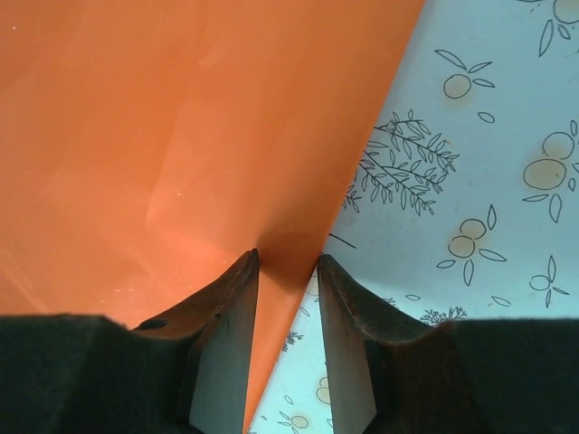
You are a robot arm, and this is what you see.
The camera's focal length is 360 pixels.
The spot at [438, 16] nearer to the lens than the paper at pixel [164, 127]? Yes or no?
yes
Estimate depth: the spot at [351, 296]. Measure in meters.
Looks like 0.096 m.
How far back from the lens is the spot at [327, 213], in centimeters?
It's roughly 14.2 cm from the lens.
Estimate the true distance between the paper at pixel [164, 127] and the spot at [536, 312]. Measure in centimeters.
It's about 16.3 cm.
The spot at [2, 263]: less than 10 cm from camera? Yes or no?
no
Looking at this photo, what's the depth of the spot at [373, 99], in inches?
4.9 in.
